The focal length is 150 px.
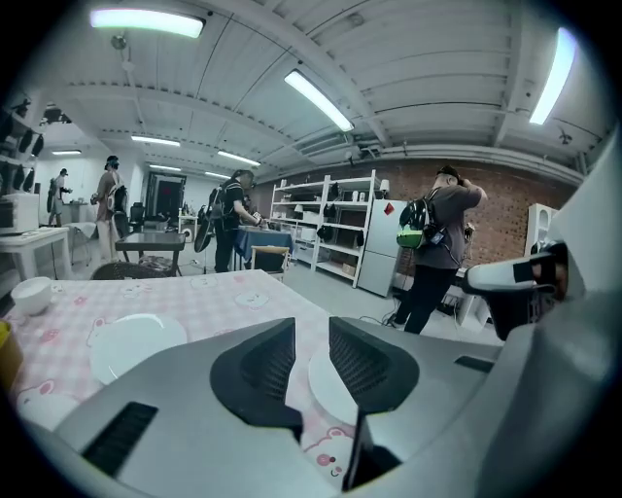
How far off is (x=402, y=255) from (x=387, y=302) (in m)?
1.109

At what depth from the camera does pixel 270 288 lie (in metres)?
0.409

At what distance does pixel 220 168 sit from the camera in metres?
5.117

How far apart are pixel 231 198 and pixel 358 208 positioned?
2.408m

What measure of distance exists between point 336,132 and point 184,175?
6.483 m

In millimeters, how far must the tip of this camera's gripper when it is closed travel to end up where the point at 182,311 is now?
294

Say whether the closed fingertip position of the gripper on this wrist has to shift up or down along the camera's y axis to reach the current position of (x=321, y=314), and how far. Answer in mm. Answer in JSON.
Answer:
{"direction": "down", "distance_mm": 96}

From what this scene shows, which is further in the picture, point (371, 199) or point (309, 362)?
point (371, 199)

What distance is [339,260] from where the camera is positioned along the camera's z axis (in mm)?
3535

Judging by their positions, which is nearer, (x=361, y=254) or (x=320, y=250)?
(x=361, y=254)

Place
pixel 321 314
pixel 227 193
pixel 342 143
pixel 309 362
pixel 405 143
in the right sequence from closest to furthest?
pixel 309 362
pixel 321 314
pixel 227 193
pixel 405 143
pixel 342 143

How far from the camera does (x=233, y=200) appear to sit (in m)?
1.581

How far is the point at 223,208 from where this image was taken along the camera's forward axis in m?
1.582

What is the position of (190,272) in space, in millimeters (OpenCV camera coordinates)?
(-1959, 393, 2006)

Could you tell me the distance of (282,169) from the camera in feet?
17.574

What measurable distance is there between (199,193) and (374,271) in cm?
697.8

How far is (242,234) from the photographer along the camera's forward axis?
1645 mm

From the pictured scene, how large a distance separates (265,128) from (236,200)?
93.54 inches

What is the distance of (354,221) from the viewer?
3335 mm

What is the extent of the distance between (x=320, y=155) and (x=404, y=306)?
3687 mm

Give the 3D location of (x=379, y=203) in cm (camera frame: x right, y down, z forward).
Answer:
(115.9, -76.7, 233.4)

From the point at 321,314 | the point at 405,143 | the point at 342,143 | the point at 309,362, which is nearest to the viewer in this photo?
the point at 309,362

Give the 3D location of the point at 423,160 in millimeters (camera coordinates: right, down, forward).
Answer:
(2267, -1783, 2318)

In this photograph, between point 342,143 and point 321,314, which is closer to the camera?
point 321,314

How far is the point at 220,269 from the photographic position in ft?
5.896

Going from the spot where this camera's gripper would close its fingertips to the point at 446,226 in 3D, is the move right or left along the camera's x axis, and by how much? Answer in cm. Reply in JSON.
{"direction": "right", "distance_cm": 106.7}

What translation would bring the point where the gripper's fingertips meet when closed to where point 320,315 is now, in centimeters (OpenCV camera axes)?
(1.2, 9.6, 20.4)
